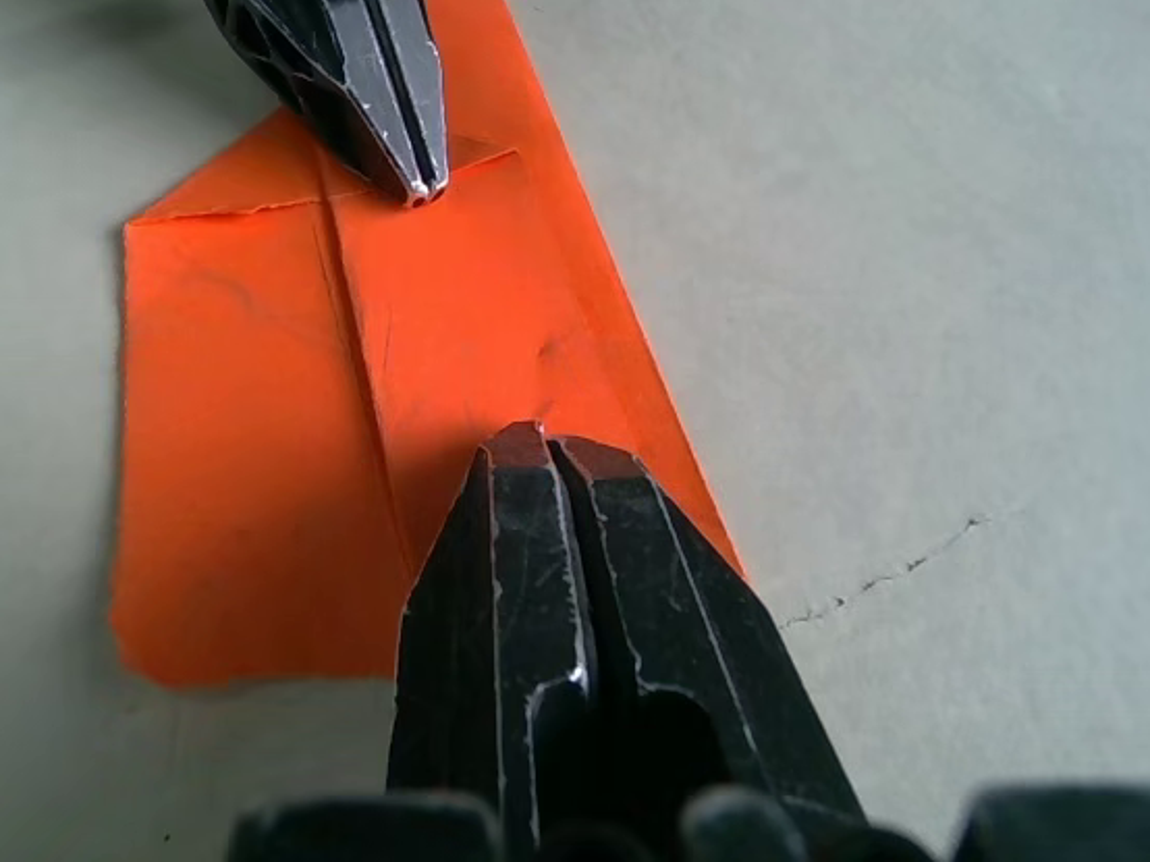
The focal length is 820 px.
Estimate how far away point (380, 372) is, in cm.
11.4
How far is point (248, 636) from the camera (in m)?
0.097
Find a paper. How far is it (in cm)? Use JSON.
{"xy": [331, 341], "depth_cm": 11.8}
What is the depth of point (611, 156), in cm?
14.0
